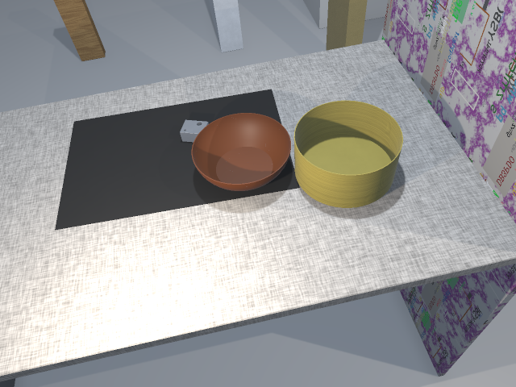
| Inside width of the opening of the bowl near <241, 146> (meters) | 0.226 meters |
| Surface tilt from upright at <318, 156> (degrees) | 90° |
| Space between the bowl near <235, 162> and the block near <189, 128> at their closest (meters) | 0.037 meters |
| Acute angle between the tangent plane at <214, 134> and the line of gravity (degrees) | 27° |
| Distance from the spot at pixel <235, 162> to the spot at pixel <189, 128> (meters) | 0.159 meters |
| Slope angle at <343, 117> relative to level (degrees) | 90° |
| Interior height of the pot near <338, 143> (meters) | 0.106 meters |
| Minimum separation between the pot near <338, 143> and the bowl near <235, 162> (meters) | 0.007 meters |
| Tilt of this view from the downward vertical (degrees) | 39° |
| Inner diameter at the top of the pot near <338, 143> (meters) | 0.228 meters |
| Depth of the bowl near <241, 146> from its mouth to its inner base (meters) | 0.071 meters |
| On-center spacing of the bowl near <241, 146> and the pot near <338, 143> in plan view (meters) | 0.237 meters |
